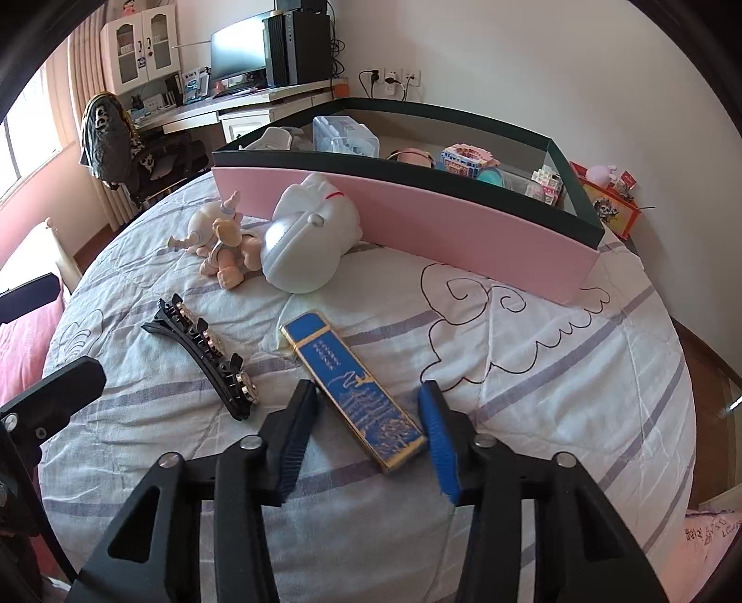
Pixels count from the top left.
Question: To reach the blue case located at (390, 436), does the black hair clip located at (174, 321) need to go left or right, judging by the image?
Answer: Right.

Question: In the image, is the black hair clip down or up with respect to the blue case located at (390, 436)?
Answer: Up.

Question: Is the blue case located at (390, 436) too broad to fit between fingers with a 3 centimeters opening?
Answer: No.

